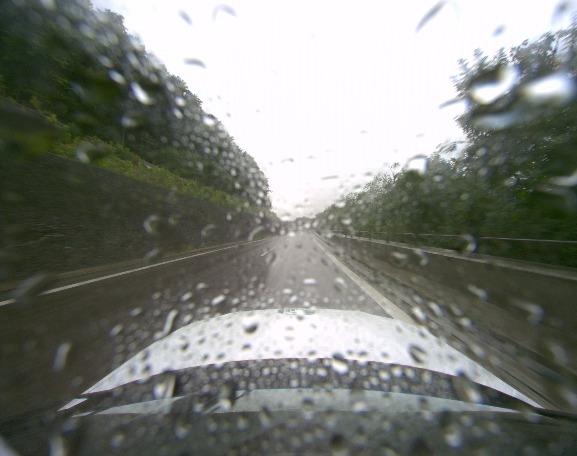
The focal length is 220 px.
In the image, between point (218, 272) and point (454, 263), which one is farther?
point (218, 272)

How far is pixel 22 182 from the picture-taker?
22.5 feet

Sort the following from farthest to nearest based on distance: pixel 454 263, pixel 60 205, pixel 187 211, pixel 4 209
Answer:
pixel 187 211, pixel 60 205, pixel 4 209, pixel 454 263

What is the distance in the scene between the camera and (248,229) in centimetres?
3321

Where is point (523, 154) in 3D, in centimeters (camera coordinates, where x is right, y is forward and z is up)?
(809, 755, 249)

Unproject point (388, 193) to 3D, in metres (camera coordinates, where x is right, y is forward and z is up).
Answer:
(19.02, 42.95, 6.48)

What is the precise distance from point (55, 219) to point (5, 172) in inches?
67.5

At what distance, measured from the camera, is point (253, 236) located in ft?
113

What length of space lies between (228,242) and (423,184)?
61.2 feet

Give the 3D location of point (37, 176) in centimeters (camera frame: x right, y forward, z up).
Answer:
(-875, 739, 169)

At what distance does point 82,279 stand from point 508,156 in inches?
599

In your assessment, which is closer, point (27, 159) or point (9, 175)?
point (9, 175)

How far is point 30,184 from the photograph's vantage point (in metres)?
7.06

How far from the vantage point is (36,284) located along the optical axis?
581 cm

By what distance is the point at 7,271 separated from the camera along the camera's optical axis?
5.84 meters

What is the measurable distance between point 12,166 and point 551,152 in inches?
717

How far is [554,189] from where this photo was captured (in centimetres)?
783

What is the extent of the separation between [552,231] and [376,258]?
530 centimetres

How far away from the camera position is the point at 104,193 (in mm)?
9912

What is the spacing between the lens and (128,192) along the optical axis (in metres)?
11.4

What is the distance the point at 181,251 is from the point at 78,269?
6.37m

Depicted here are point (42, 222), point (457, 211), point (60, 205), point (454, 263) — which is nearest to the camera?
point (454, 263)

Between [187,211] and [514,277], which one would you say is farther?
[187,211]
